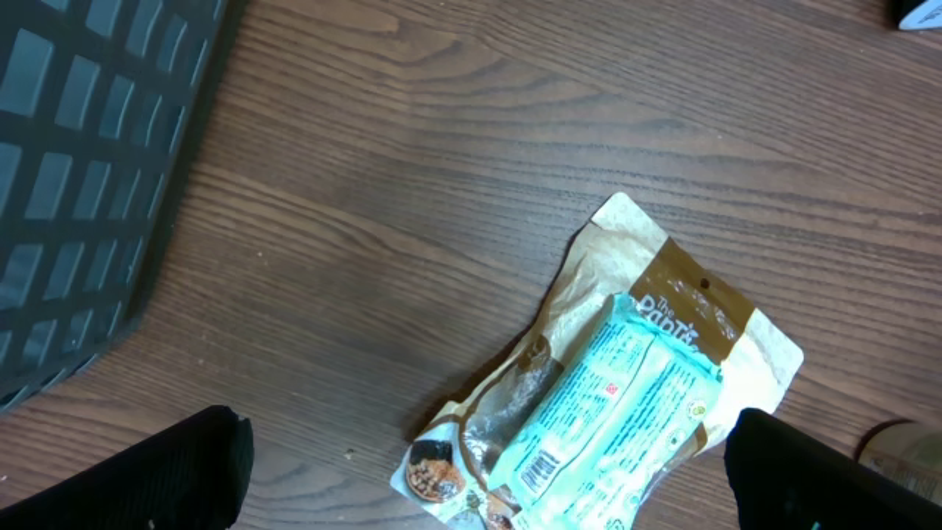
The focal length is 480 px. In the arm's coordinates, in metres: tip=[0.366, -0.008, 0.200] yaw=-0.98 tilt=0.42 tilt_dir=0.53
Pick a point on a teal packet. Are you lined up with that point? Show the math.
Teal packet: pixel (623, 410)
Where the gripper would land: (461, 307)
Offset right in the image ≈ 0.086 m
Offset up in the image ≈ -0.047 m
Image right, in the arm's axes = (cos(yaw), sin(yaw)) = (cos(-0.98), sin(-0.98)) = (0.557, -0.830)
Image up, in the arm's axes = (-sin(yaw), cos(yaw)) = (0.830, 0.557)
Move = offset right · image right + offset up · image up = 0.086 · (0.557, -0.830) + (-0.047) · (0.830, 0.557) = (0.009, -0.098) m
Target = tip + move = (0.366, -0.008) + (0.009, -0.098) = (0.375, -0.106) m
Distance to move = √(0.009² + (-0.098)²) = 0.098 m
Lined up (within 0.02 m)? 0.098 ≥ 0.02, so no
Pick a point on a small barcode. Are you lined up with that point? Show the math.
Small barcode: pixel (537, 473)
Where the gripper would land: (461, 307)
Offset right in the image ≈ 0.042 m
Offset up in the image ≈ -0.083 m
Image right, in the arm's axes = (cos(yaw), sin(yaw)) = (cos(-0.98), sin(-0.98)) = (0.557, -0.830)
Image up, in the arm's axes = (-sin(yaw), cos(yaw)) = (0.830, 0.557)
Move = offset right · image right + offset up · image up = 0.042 · (0.557, -0.830) + (-0.083) · (0.830, 0.557) = (-0.045, -0.081) m
Target = tip + move = (0.366, -0.008) + (-0.045, -0.081) = (0.321, -0.089) m
Distance to move = √((-0.045)² + (-0.081)²) = 0.093 m
Lined up (within 0.02 m)? 0.093 ≥ 0.02, so no
